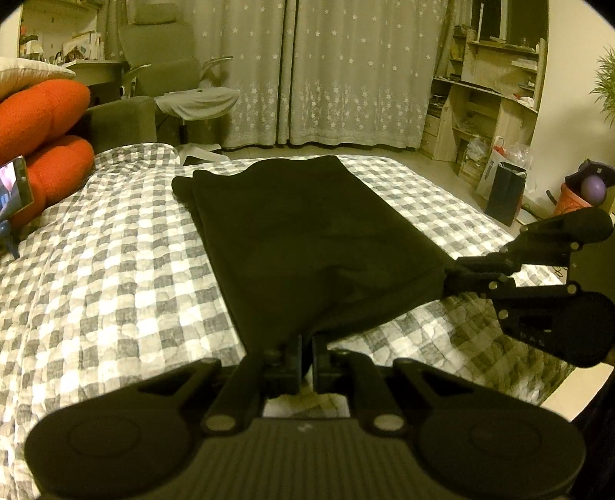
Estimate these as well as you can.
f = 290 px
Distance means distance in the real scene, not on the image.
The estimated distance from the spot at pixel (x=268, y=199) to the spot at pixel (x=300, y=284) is 5 inches.
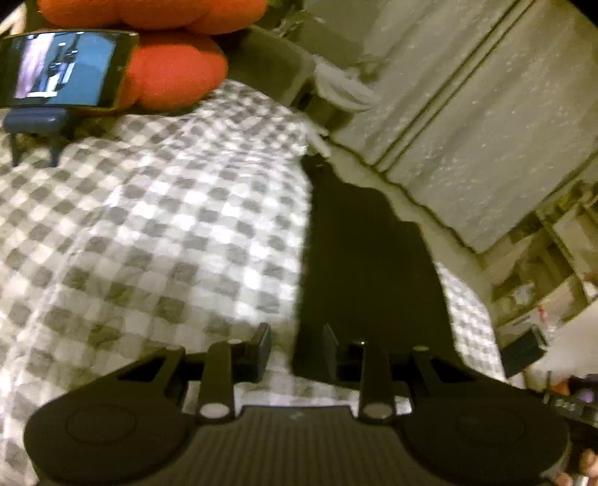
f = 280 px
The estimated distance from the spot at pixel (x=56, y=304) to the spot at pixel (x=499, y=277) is 104 inches.
